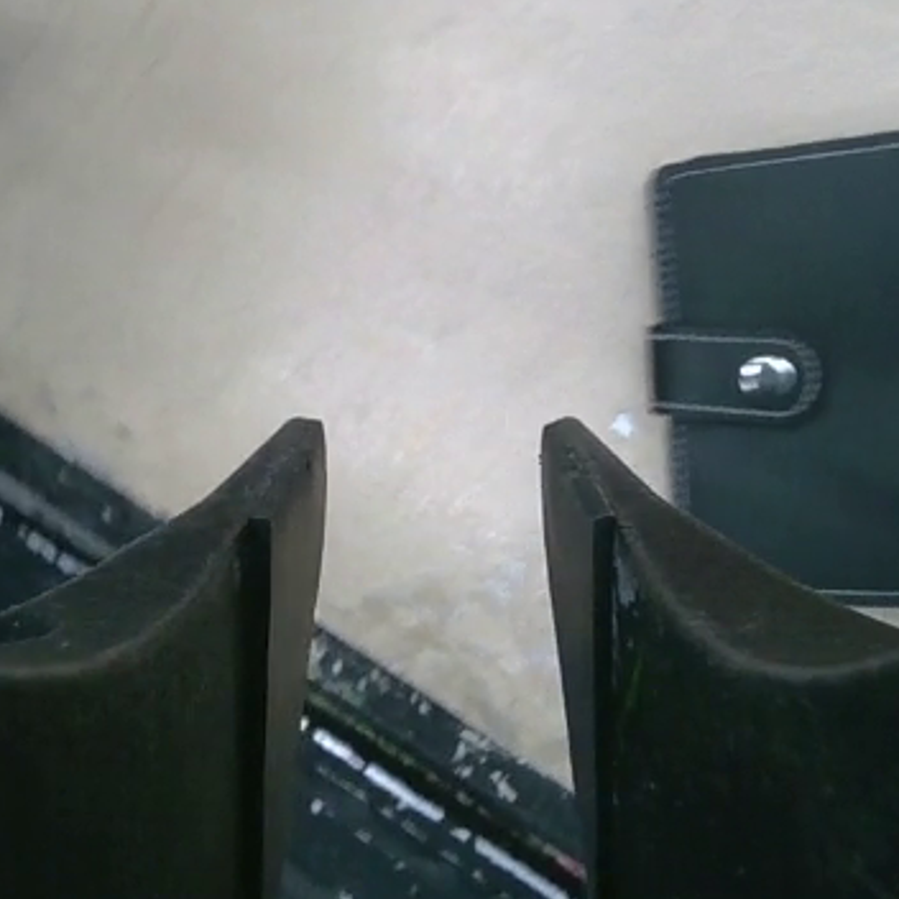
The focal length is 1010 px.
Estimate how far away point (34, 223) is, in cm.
33.7
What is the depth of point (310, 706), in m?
0.301
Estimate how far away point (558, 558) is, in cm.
12.6
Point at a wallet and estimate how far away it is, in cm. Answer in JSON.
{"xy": [836, 340], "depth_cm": 22.5}
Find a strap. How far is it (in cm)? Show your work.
Pixel: (711, 374)
Opposite edges: (652, 369), (821, 381)
Span in the image = sqrt((821 - 652)**2 + (381 - 369)**2) = 169 px
Physical span ~ 3.8 cm
Depth = focal length * physical span / span in the image = 1010 * 3.8 / 169 = 22.7 cm
